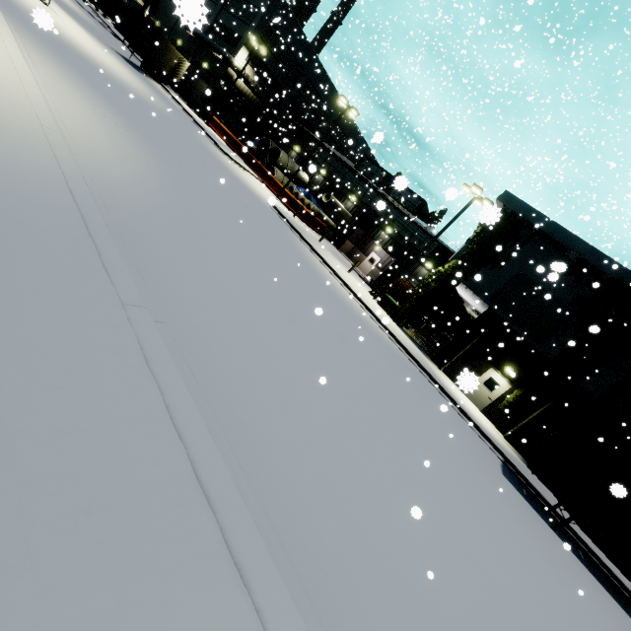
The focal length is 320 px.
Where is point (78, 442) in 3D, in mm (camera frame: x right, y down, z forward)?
(-1838, 982, 2445)

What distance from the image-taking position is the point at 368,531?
446 centimetres

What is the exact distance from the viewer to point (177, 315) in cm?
511

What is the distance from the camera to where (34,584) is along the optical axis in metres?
1.77

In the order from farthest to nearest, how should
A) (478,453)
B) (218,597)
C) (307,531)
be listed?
(478,453) > (307,531) > (218,597)

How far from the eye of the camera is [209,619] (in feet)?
7.23

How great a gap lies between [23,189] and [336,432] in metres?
6.06

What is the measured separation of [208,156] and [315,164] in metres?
22.2

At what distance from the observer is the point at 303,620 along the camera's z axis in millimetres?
2609

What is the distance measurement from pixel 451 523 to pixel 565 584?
5.43 m

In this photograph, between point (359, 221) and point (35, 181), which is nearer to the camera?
point (35, 181)

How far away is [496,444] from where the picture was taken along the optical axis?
49.3 ft

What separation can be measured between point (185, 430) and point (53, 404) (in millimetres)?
1119

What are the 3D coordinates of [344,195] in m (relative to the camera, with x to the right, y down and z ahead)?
(3.41, -14.02, 36.94)

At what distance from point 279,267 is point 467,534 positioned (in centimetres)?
955

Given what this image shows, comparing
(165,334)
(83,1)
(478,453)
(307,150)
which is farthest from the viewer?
(83,1)

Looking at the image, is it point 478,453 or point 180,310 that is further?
point 478,453

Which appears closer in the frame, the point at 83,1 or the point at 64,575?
the point at 64,575

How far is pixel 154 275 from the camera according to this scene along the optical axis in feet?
17.9

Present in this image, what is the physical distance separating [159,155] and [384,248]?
82.2 feet

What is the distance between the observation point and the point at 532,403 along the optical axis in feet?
60.2

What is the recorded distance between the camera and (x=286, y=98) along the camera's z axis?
41.4 meters

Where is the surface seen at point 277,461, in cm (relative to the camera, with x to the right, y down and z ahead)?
(-51, 196, 423)
